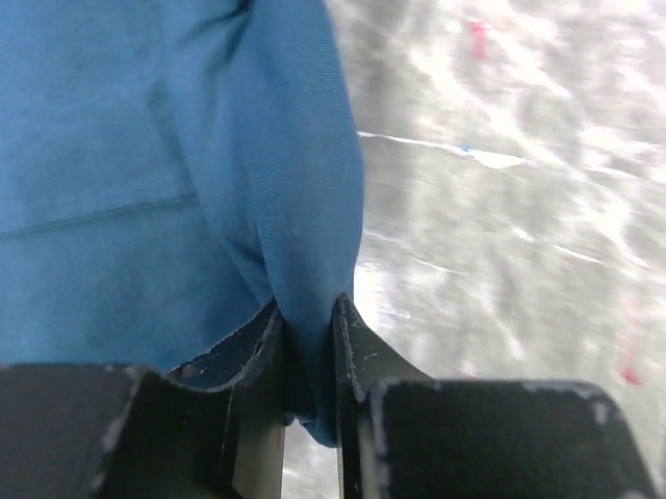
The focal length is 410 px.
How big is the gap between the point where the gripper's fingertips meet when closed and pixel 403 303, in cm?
4.3

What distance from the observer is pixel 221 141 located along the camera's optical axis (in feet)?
0.472

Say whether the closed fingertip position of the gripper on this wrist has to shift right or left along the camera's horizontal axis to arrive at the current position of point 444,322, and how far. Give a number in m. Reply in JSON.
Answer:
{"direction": "right", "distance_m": 0.055}

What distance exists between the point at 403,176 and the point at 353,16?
0.067 meters

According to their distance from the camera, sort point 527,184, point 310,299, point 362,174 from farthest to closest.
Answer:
point 527,184 > point 362,174 > point 310,299

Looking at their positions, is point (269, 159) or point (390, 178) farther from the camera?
point (390, 178)

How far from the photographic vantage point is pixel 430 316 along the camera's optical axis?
0.572 feet

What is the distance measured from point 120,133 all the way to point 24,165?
0.110 feet

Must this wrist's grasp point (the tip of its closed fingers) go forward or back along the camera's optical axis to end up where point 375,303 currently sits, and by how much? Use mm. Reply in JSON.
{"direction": "forward", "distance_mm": 20}

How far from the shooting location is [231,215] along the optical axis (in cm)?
14.5

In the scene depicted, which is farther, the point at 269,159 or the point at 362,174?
the point at 362,174

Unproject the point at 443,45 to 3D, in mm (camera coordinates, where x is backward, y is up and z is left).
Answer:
(-169, 87, -47)

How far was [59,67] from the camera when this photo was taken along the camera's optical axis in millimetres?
140

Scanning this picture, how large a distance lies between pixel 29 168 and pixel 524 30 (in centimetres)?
20.3

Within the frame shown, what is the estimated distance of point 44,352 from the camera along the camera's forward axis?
0.462 feet

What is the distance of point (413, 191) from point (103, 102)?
12.1 centimetres

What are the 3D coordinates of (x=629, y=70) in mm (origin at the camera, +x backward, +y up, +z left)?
(-186, 84, -138)

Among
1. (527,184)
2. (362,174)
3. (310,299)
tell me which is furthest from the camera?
(527,184)

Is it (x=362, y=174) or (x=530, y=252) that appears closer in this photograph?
(x=362, y=174)

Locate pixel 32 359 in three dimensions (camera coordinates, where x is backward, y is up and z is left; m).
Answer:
(-0.140, -0.037, 0.104)

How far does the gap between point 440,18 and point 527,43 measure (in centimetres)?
4.1

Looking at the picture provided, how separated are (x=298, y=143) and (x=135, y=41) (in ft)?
0.230

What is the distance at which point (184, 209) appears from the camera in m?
0.147

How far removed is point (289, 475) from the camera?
167 millimetres

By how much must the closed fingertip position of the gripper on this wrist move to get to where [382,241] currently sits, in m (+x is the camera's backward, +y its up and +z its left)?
(-0.019, 0.022, -0.027)

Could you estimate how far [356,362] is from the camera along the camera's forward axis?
0.082 metres

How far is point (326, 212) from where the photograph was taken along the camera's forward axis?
0.139m
